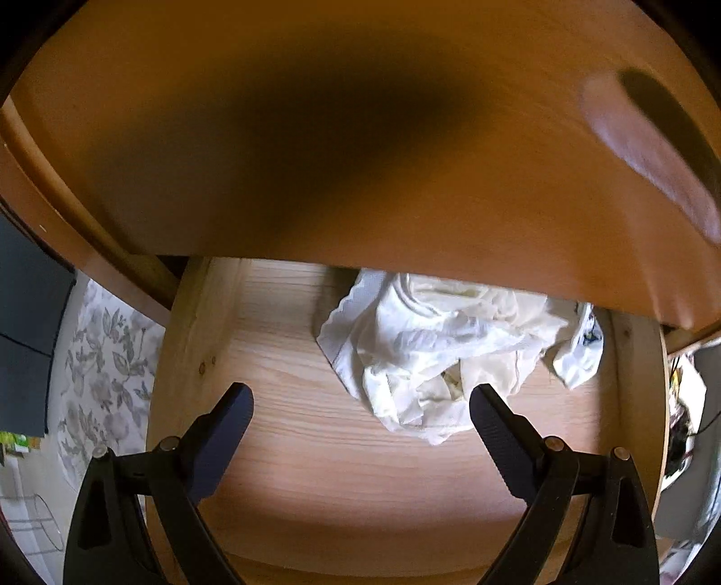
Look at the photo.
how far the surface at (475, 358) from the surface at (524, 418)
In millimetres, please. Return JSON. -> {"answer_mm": 66}
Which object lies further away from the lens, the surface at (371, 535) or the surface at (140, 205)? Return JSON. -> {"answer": "surface at (371, 535)"}
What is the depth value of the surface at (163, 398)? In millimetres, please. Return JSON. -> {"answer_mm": 119}
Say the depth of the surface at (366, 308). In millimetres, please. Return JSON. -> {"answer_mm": 159}
